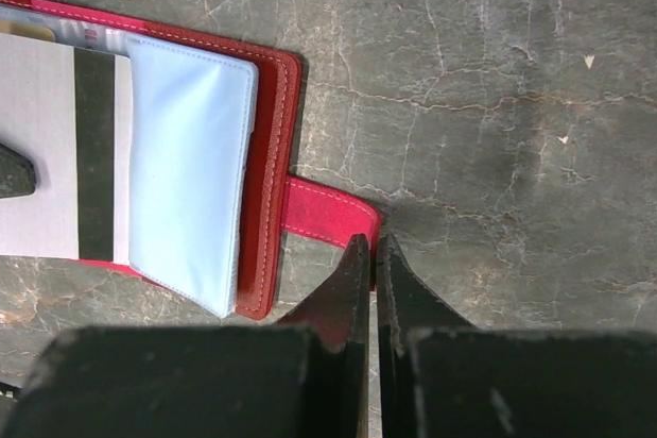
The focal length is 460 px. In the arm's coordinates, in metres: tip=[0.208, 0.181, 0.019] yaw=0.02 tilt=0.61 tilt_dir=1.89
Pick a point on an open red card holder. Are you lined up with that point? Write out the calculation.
Open red card holder: pixel (273, 148)
Spot straight below the gripper: (384, 226)
Error right in the image ≈ -0.039 m
Error up in the image ≈ 0.027 m
Image right, in the arm's axes = (cos(yaw), sin(yaw)) = (cos(0.02), sin(0.02)) = (1.000, 0.020)
Image up, in the arm's axes = (-sin(yaw), cos(yaw)) = (-0.020, 1.000)
Move = error right * image right + error up * image up = -0.039 * (1.000, 0.020) + 0.027 * (-0.020, 1.000) = (-0.040, 0.026) m
Goal = tip + move = (0.208, 0.181) + (-0.040, 0.026) = (0.168, 0.207) m
Length of the move = sqrt((-0.040)^2 + 0.026^2) = 0.048 m
Lined up (within 0.02 m)? 0.048 >= 0.02, so no
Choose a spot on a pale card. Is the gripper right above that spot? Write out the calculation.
Pale card: pixel (32, 148)
Spot straight below the gripper: (384, 226)
Error right in the image ≈ -0.128 m
Error up in the image ≈ 0.027 m
Image right, in the arm's axes = (cos(yaw), sin(yaw)) = (cos(0.02), sin(0.02)) = (1.000, 0.020)
Image up, in the arm's axes = (-sin(yaw), cos(yaw)) = (-0.020, 1.000)
Move = error right * image right + error up * image up = -0.128 * (1.000, 0.020) + 0.027 * (-0.020, 1.000) = (-0.129, 0.024) m
Goal = tip + move = (0.208, 0.181) + (-0.129, 0.024) = (0.079, 0.205) m
Length of the move = sqrt((-0.129)^2 + 0.024^2) = 0.131 m
Lined up (within 0.02 m)? 0.131 >= 0.02, so no
